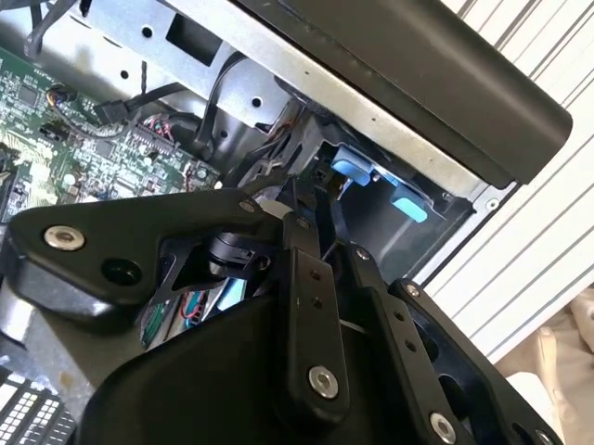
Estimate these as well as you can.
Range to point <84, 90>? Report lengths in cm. Approx. 27.0 cm.
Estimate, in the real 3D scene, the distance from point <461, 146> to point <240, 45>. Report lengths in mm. Approx. 85 mm.
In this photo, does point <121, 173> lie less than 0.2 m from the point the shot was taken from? No.
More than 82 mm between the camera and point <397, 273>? Yes.
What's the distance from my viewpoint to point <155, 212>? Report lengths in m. Approx. 0.087 m.
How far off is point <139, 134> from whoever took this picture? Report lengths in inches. Approx. 10.7 in.
